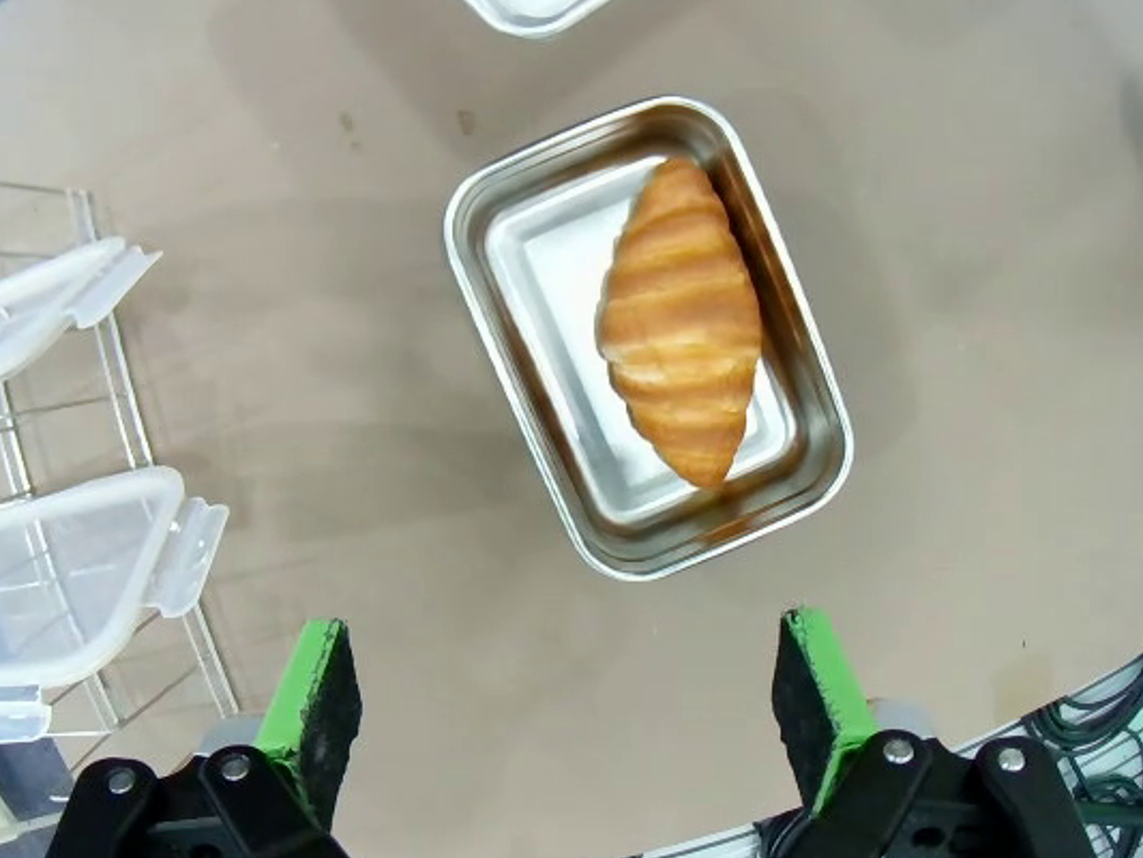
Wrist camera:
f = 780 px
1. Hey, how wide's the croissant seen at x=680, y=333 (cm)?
6.9 cm
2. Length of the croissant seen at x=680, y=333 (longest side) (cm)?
14.1 cm
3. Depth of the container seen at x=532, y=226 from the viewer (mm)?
355 mm
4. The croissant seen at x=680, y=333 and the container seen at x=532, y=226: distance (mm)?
90 mm
